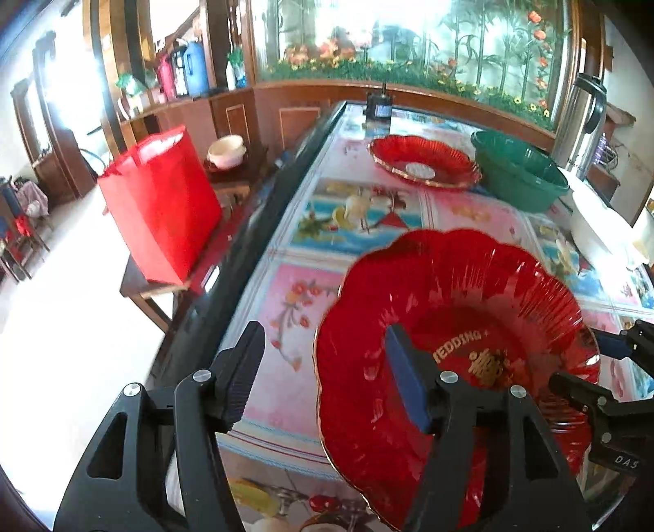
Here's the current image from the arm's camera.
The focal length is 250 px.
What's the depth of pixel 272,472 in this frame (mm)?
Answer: 105 mm.
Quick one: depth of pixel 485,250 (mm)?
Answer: 164 mm.
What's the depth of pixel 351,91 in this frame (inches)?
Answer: 40.1 in.
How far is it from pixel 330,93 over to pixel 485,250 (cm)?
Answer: 122.7 cm.
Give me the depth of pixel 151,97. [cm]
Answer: 108.2 cm.
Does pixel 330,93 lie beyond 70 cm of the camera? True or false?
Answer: True.
